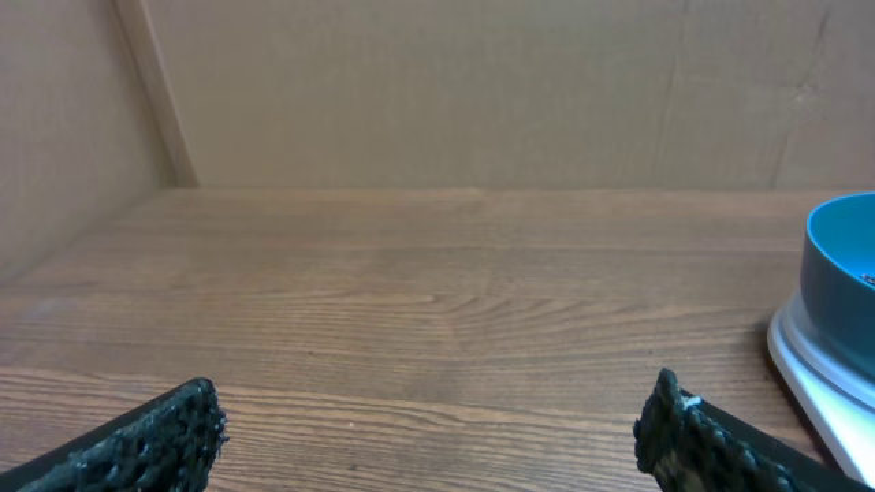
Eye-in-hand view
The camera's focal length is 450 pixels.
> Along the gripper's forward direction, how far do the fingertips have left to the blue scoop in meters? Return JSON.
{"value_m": 0.138}
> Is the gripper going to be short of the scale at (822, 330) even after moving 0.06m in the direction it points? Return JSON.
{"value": true}
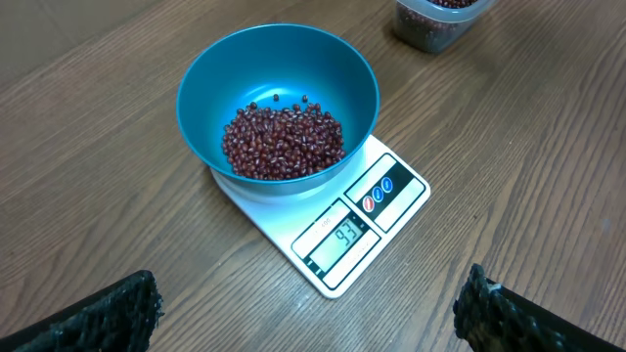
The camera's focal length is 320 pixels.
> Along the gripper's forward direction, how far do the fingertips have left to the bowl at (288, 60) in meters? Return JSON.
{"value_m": 0.274}
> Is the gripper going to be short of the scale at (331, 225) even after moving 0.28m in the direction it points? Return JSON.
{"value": false}
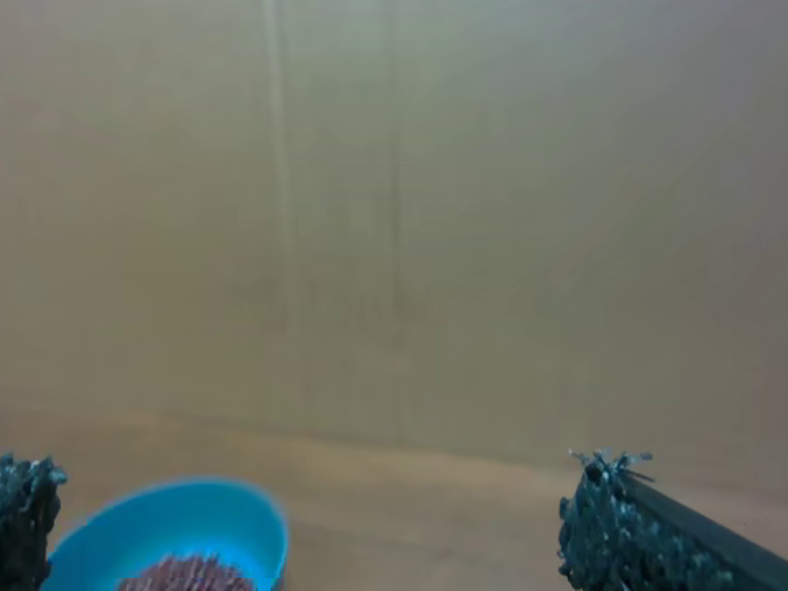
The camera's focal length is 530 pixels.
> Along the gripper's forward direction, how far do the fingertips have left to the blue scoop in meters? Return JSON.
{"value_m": 0.245}
